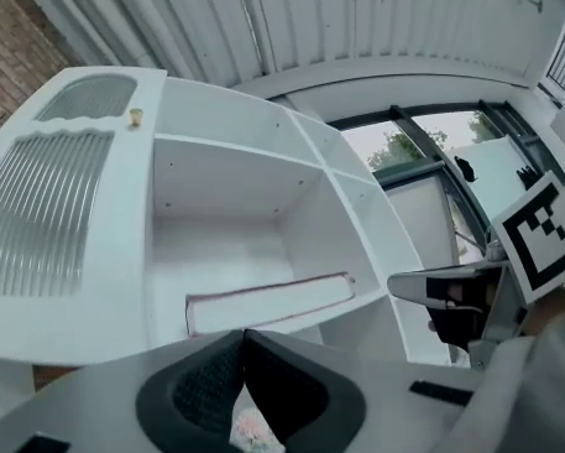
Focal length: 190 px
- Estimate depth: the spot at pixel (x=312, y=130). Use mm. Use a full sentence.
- Along the camera's viewing axis, the spot at pixel (x=312, y=130) is 735 mm out.
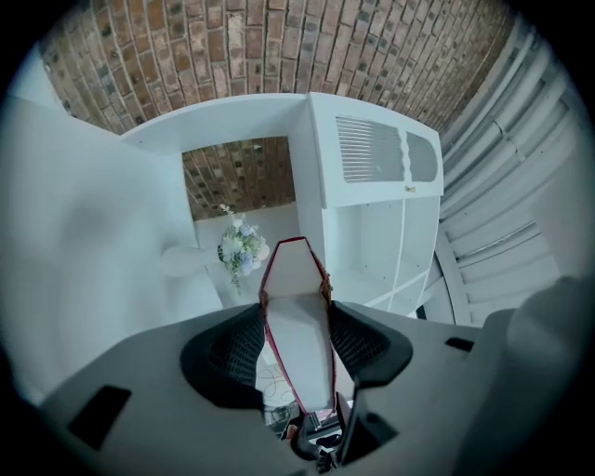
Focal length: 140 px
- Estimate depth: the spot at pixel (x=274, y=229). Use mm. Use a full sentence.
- Along the camera's viewing axis, the spot at pixel (x=274, y=229) is 1078 mm out.
